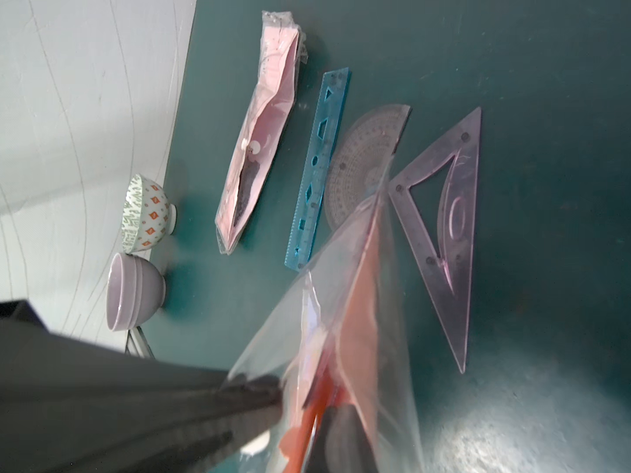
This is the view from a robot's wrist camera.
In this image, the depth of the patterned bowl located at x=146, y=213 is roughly 44.1 cm.
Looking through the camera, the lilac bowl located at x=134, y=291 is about 44.6 cm away.
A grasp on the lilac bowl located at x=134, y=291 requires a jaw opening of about 9.6 cm.
